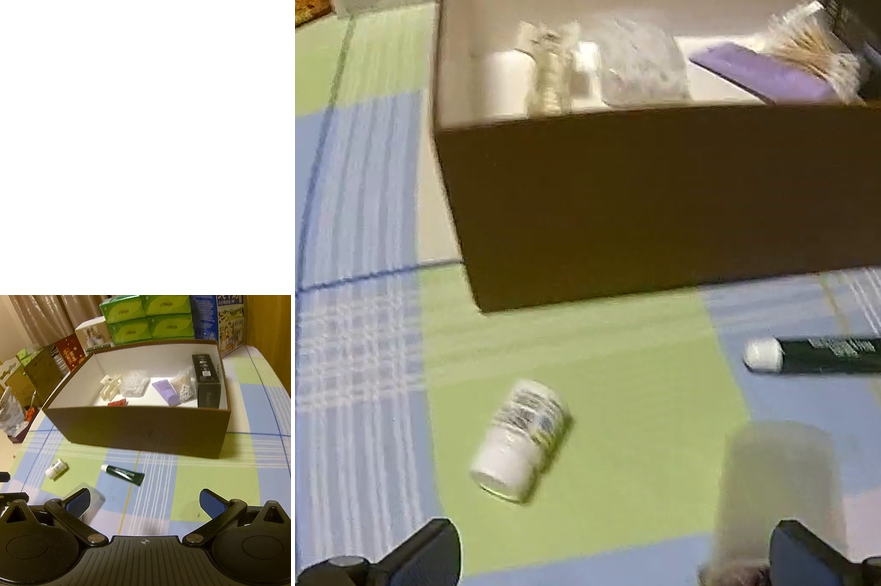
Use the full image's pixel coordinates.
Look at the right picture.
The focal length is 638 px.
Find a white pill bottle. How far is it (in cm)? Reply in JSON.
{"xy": [522, 451], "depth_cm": 25.9}
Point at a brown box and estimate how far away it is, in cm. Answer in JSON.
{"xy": [757, 208], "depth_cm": 28.4}
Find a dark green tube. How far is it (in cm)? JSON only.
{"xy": [824, 354], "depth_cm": 30.0}
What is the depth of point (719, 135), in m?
0.240
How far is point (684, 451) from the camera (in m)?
0.286
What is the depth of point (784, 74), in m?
0.394
